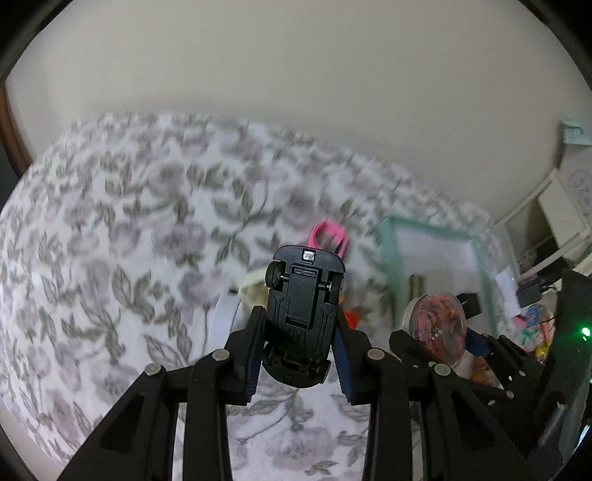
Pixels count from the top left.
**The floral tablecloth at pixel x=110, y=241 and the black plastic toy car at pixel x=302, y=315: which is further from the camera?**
the floral tablecloth

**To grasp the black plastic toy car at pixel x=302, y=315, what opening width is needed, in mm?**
33 mm

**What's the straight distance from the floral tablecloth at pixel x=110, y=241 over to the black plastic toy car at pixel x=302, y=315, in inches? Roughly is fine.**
11 in

